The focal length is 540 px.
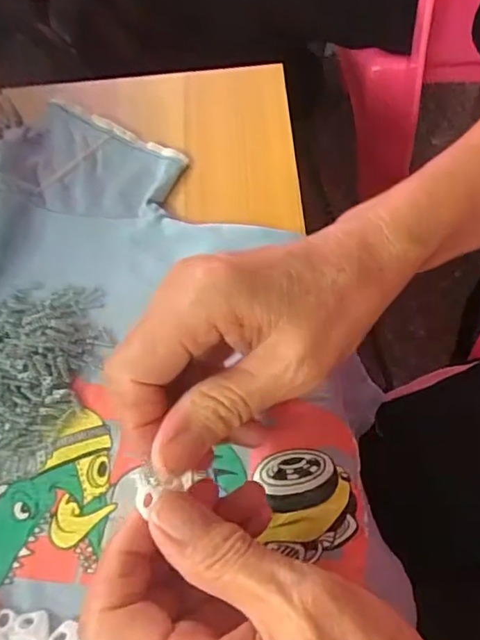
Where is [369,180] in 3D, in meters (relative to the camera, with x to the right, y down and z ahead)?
(0.252, -0.260, 0.990)

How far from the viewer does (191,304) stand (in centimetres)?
20.0

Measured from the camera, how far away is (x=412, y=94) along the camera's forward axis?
0.765 meters

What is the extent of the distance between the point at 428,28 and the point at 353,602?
674 mm

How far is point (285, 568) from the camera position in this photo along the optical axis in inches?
7.09

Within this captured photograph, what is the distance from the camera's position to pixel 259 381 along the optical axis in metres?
0.207

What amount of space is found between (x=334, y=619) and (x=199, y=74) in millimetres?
387

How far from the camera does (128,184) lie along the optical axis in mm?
379

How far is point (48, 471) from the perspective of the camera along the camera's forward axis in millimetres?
287

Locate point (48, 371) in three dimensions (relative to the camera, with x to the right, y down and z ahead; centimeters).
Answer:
(-9.0, 2.7, 30.7)

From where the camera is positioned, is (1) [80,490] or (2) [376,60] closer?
(1) [80,490]

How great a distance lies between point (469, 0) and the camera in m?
0.605

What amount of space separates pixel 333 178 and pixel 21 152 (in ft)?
3.210

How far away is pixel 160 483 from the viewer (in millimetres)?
205

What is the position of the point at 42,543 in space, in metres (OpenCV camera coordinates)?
(-0.083, 0.102, 0.269)

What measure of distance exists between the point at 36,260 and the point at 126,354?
0.175m

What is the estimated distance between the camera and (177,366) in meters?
0.206

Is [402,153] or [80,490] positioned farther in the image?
[402,153]

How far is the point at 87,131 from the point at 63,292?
0.131 metres

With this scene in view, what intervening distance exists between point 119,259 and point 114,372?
154 millimetres

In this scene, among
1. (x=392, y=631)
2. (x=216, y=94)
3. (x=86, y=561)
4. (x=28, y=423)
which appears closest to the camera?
(x=392, y=631)

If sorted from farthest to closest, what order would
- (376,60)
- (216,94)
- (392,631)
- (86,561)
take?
(376,60) → (216,94) → (86,561) → (392,631)

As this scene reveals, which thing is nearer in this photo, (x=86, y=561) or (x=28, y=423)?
(x=86, y=561)
